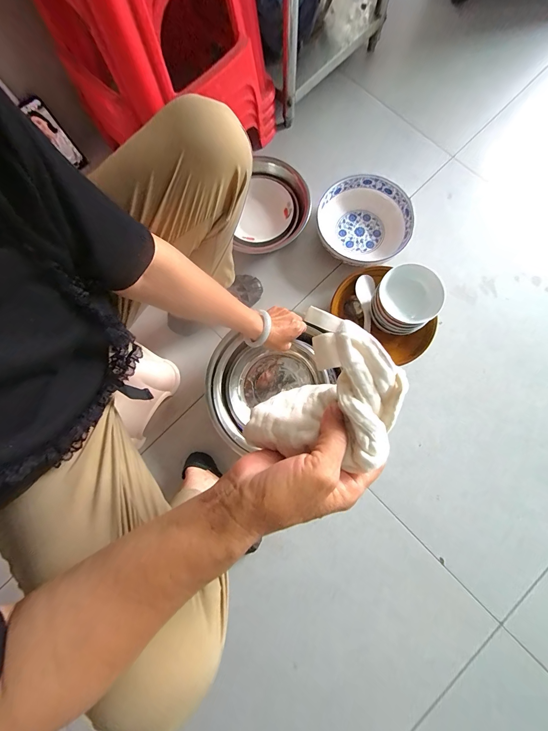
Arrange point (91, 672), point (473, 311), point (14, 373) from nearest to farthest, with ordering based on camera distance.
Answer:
1. point (91, 672)
2. point (14, 373)
3. point (473, 311)

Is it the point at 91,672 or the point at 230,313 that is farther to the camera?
the point at 230,313

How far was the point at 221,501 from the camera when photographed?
22.0cm

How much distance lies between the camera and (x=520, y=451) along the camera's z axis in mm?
681

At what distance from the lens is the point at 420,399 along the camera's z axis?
74.1 cm

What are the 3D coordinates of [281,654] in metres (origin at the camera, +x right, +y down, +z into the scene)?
(0.016, 0.631, 0.662)

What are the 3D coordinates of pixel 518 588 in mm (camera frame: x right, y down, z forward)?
(523, 476, 647)

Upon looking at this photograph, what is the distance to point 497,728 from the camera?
0.602m

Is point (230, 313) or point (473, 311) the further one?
point (473, 311)

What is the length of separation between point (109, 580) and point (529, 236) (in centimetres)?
109.0

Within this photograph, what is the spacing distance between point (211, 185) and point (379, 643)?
89.4 centimetres

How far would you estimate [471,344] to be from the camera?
0.750 m

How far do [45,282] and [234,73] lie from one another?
2.358 ft

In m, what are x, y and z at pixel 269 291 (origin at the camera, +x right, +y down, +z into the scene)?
(-0.011, -0.195, 0.796)

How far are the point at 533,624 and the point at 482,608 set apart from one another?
0.104m

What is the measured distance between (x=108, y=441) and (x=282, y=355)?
0.379 meters

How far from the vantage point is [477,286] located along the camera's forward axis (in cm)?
78.4

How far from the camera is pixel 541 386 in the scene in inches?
27.26

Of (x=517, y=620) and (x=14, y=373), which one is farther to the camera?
(x=517, y=620)

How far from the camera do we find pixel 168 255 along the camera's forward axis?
39.7 cm

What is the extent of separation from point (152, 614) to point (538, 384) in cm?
85.3

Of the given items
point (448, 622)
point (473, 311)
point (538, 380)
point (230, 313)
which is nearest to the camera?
point (230, 313)

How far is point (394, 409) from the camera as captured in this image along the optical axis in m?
0.212
